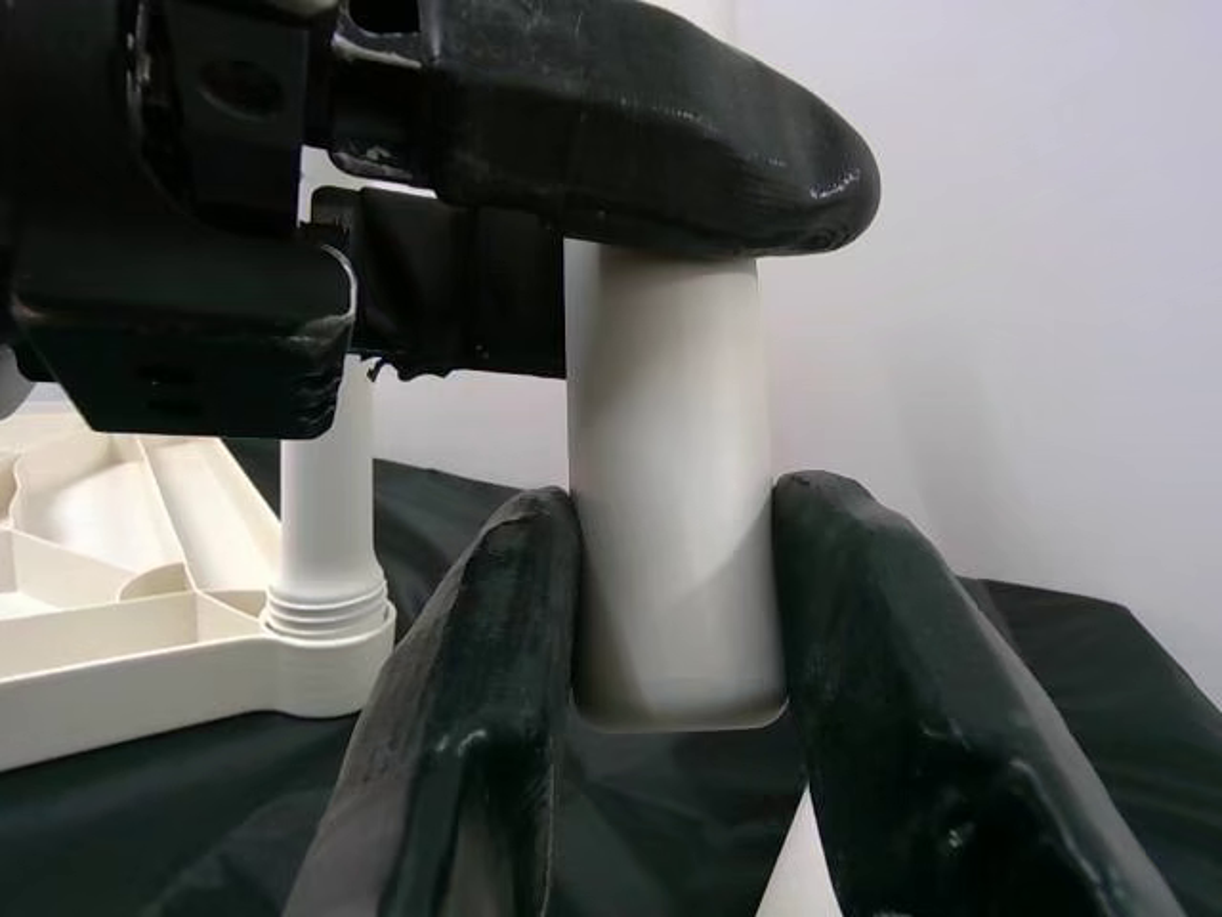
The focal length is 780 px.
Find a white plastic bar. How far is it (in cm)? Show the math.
Position in the image: (669, 371)
Opposite edges: (572, 487), (771, 483)
Apparent size = sqrt((771 - 572)^2 + (487 - 483)^2) = 199 px
True size ≈ 2.4 cm
Distance = focal length * true size / apparent size = 780 * 2.4 / 199 = 9.4 cm
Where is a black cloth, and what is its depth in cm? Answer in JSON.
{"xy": [193, 820], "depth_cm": 26.8}
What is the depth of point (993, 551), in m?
0.513
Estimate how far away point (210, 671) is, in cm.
30.7
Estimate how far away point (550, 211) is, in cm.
7.3
